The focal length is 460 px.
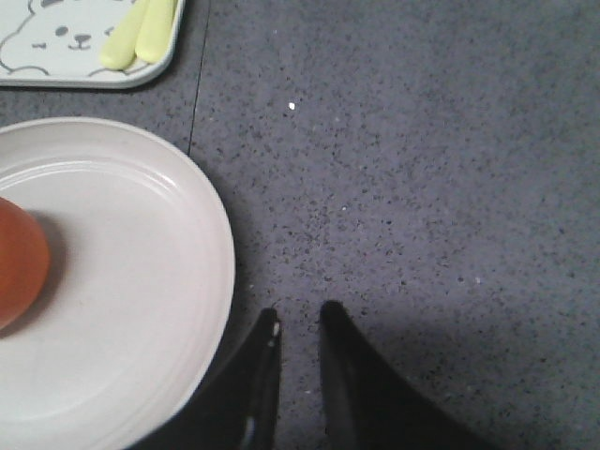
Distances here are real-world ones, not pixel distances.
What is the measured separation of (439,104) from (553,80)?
0.084 meters

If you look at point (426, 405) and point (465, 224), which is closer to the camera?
point (426, 405)

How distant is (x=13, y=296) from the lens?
21.6 cm

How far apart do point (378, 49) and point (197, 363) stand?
250 millimetres

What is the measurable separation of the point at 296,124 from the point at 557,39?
20.6 cm

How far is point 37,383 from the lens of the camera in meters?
0.226

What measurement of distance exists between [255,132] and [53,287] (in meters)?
0.148

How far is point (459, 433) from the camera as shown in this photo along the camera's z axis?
0.063 m

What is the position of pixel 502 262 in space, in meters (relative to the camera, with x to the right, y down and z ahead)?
(0.112, 0.026, 0.255)

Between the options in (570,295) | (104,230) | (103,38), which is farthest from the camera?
(103,38)

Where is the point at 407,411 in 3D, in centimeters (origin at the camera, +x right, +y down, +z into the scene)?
(1.6, 2.9, 6.9)

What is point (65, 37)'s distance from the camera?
0.339 metres

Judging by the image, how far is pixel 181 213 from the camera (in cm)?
26.2

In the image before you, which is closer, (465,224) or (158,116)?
(465,224)

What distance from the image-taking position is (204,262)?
246 mm

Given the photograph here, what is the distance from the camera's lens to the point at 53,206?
0.898 ft

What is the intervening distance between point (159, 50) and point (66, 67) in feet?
0.221

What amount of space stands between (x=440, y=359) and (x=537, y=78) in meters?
0.212

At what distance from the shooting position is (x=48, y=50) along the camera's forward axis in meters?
0.333

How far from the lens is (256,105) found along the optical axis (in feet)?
1.022

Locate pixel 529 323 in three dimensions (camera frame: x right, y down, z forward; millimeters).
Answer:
(119, 56, 239)

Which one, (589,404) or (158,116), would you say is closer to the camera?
(589,404)

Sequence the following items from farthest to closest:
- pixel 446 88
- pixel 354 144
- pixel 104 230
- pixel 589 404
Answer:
1. pixel 446 88
2. pixel 354 144
3. pixel 104 230
4. pixel 589 404
